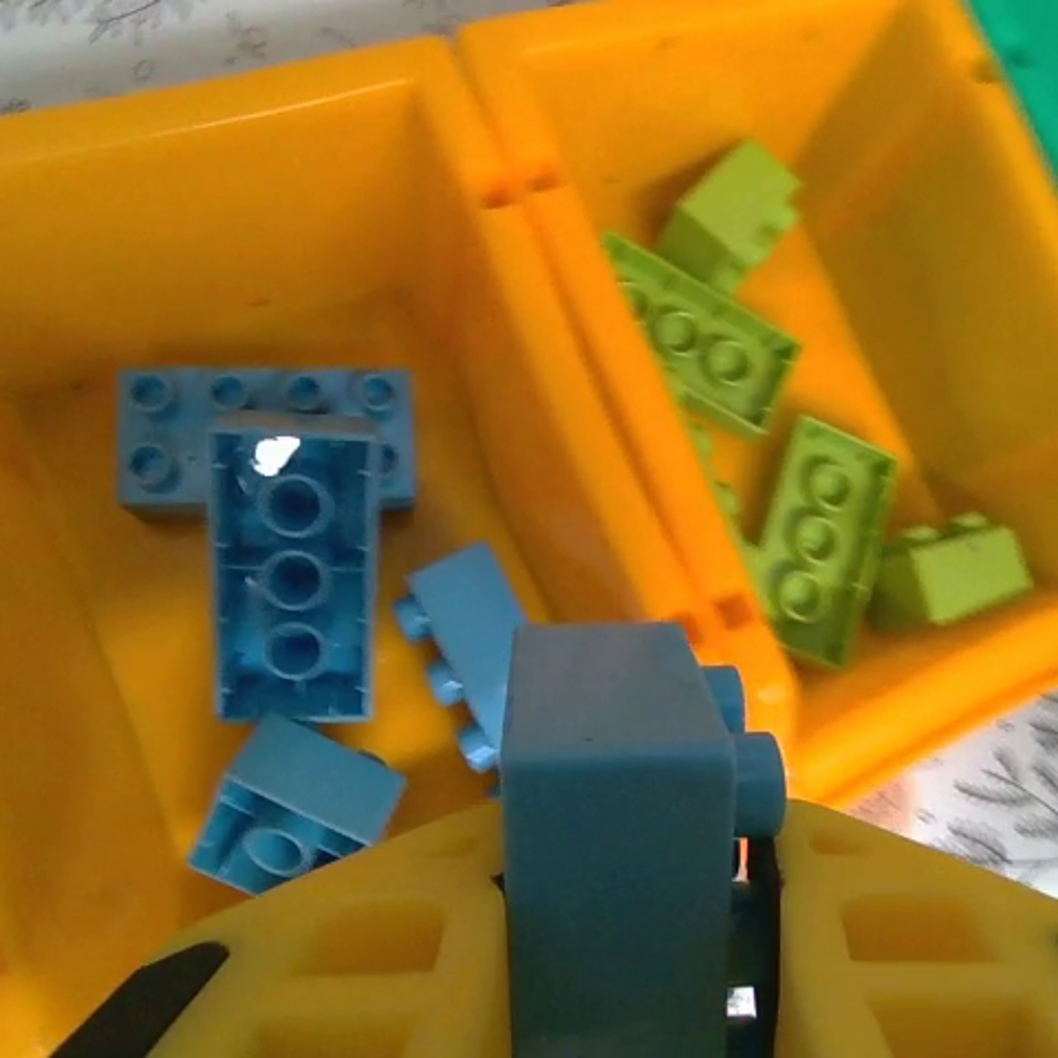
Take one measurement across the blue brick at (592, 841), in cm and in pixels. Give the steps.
True size ≈ 1.8 cm
Endpoints: (505, 843), (732, 838)
Size in the image = √((732 - 505)² + (843 - 838)²) = 227 px
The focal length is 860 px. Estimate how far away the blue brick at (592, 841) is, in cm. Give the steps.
Distance from the camera = focal length · true size / size in the image = 860 · 1.8 / 227 = 6.8 cm
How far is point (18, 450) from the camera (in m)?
0.192
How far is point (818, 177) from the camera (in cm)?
25.2
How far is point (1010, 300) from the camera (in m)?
0.207
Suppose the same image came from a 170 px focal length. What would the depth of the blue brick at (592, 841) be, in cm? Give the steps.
Distance from the camera = focal length · true size / size in the image = 170 · 1.8 / 227 = 1.3 cm
